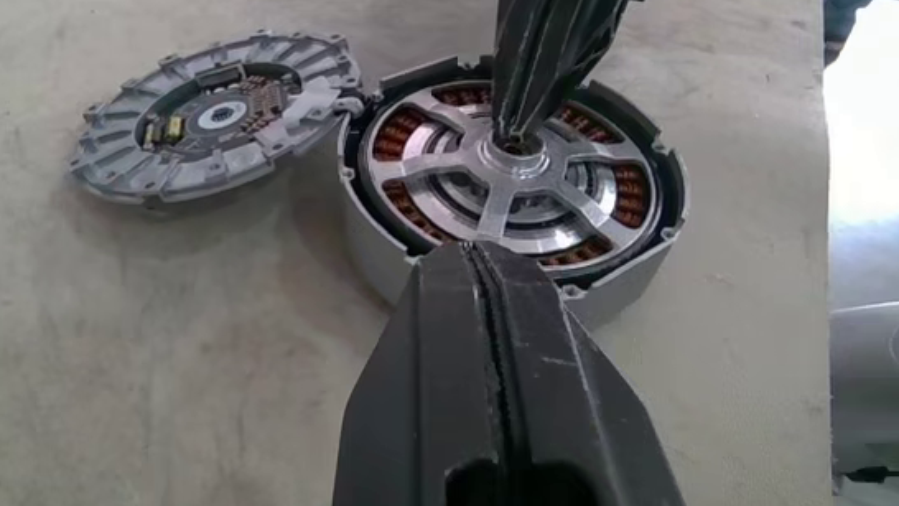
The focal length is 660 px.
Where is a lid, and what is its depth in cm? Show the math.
Location: (204, 124)
Endpoints: (73, 158), (360, 78)
Span in pixels = √((360 − 73)² + (158 − 78)²) = 298 px
True span ≈ 8.6 cm
Distance from the camera = focal length × true span ÷ span in pixels = 660 × 8.6 ÷ 298 = 19.0 cm
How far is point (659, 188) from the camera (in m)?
0.17
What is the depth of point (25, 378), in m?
0.15
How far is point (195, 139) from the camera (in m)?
0.19
